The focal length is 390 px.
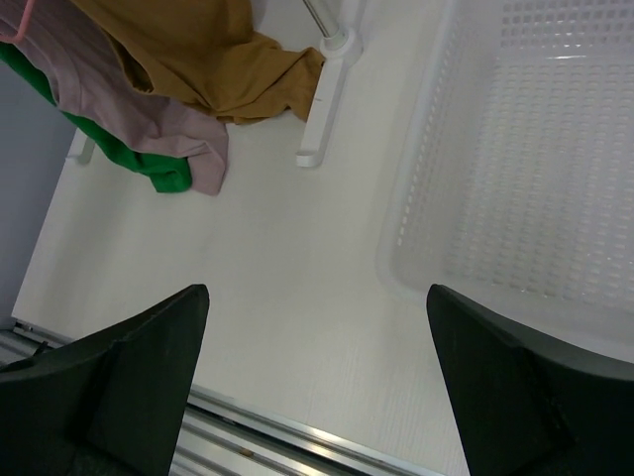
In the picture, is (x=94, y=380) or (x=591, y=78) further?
(x=591, y=78)

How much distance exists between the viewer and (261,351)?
1.596 feet

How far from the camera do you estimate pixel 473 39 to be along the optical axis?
0.413m

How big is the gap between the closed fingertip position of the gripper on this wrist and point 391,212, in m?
0.217

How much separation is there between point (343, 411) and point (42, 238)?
26.18 inches

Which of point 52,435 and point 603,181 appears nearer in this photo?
point 52,435

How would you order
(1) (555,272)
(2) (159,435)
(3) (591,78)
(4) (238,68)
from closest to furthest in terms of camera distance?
1. (2) (159,435)
2. (1) (555,272)
3. (3) (591,78)
4. (4) (238,68)

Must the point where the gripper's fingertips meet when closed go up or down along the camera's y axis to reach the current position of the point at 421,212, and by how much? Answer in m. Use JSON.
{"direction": "up", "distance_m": 0.048}

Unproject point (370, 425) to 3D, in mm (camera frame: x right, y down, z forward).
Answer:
(53, 196, 412)

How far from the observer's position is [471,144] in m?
0.438

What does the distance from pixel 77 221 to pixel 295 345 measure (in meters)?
0.500

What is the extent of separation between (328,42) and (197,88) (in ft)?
0.625

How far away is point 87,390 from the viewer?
0.239ft

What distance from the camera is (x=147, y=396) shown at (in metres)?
0.097

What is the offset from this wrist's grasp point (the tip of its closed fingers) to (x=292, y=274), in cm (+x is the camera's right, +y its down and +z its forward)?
(-3.4, 2.1, 34.6)

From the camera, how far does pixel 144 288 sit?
1.949 feet

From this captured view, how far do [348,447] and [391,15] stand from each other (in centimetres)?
55.3

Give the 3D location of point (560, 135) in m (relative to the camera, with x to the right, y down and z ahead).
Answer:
(0.251, -0.112, 0.402)

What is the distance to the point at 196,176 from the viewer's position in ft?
1.964

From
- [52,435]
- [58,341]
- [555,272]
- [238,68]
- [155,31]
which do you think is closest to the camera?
[52,435]

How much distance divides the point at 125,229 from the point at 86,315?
15.4cm

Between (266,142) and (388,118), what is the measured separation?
0.180 m

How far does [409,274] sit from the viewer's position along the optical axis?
0.364 m

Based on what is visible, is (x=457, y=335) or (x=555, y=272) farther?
(x=555, y=272)

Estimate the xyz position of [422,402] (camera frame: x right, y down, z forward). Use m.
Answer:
(0.105, 0.165, 0.398)

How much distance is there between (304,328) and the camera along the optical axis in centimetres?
47.1

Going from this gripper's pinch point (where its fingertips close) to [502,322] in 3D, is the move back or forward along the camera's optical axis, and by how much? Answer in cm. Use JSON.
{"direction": "back", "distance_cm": 4.6}
